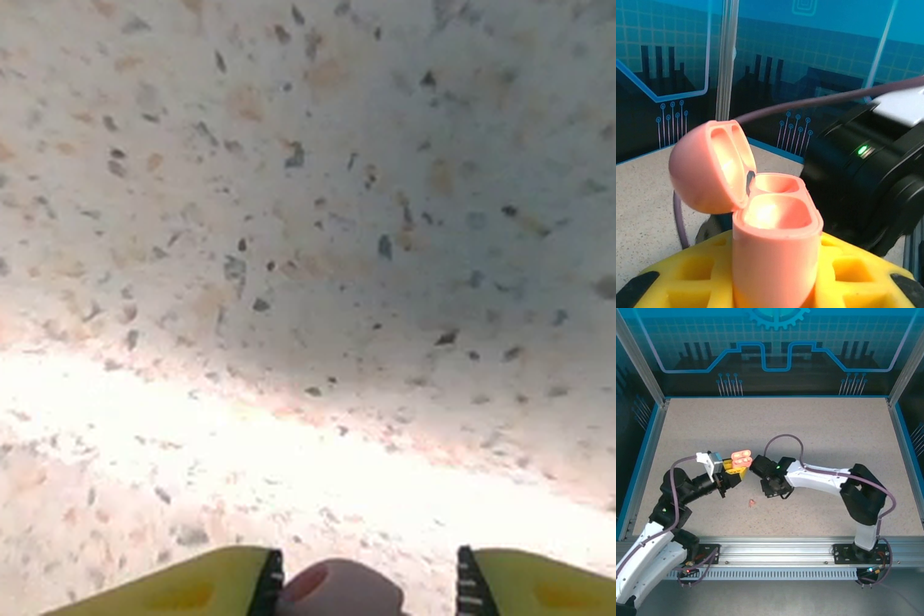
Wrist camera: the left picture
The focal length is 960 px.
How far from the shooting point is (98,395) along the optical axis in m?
0.14

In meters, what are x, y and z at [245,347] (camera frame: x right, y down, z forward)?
(-0.009, 0.005, 0.135)

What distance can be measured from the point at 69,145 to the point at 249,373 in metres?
0.04

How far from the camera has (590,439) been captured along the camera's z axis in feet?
0.44

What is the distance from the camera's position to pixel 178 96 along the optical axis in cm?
12.6

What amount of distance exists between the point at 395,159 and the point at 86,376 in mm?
54

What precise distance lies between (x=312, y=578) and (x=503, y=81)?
2.64 inches

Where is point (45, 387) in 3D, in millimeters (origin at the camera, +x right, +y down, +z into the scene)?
(-38, 11, 140)

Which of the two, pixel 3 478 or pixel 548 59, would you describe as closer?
pixel 548 59

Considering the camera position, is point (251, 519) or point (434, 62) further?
point (251, 519)

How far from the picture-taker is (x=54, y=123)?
0.13m

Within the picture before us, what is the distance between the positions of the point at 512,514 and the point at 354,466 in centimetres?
2.4

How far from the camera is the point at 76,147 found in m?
0.13

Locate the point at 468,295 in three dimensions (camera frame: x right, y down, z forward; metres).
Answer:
(0.022, -0.002, 0.129)

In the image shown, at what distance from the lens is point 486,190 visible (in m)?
0.12

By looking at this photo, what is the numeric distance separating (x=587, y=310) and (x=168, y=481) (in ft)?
0.21

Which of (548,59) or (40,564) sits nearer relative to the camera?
(548,59)

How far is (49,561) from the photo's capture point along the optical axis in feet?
0.48

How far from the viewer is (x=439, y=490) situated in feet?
0.45

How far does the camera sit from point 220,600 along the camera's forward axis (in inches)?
3.14
